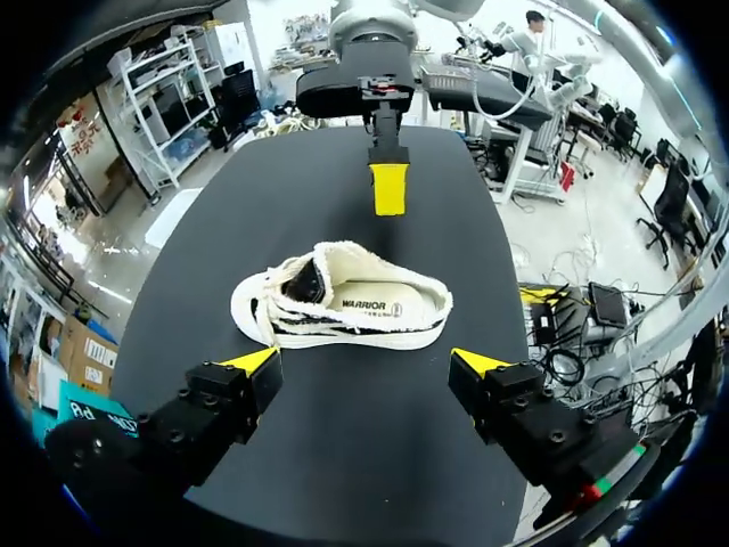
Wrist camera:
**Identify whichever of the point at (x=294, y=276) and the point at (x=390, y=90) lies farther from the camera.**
The point at (x=294, y=276)

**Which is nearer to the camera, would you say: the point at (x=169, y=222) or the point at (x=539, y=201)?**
The point at (x=169, y=222)

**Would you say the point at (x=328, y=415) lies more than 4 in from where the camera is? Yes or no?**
Yes

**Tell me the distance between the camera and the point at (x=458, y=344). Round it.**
10 in

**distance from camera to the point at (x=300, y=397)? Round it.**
9 in

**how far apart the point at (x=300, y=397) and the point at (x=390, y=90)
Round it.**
12 in

